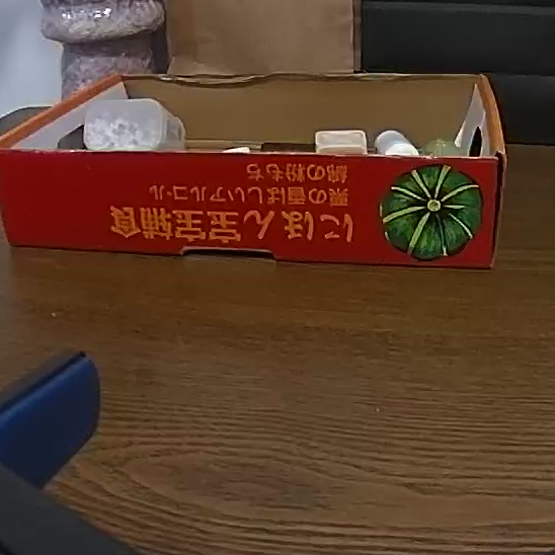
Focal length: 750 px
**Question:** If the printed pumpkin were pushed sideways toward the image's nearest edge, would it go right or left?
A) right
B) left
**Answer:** A)

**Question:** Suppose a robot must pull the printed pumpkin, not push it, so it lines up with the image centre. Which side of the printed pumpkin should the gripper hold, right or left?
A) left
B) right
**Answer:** A)

